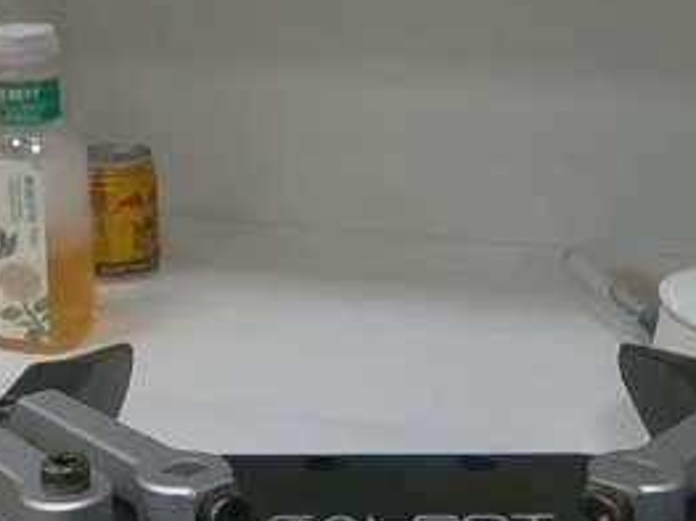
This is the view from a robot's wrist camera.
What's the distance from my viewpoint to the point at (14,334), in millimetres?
That's 663 millimetres.
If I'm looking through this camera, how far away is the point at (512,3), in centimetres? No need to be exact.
The depth is 78 centimetres.
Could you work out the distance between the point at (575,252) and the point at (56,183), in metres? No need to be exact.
The distance is about 0.40 metres.
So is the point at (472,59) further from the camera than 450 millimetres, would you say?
Yep.
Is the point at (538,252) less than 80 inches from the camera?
Yep.
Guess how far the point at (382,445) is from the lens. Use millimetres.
I'd estimate 560 millimetres.
